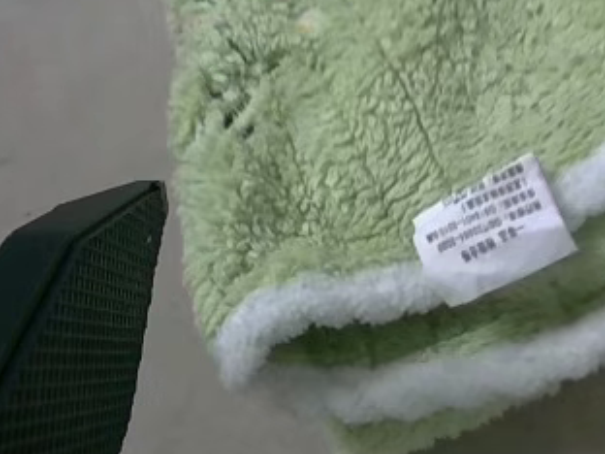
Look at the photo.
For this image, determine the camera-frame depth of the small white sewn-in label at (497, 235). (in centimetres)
12.4 centimetres
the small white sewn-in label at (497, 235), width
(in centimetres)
2.4 centimetres
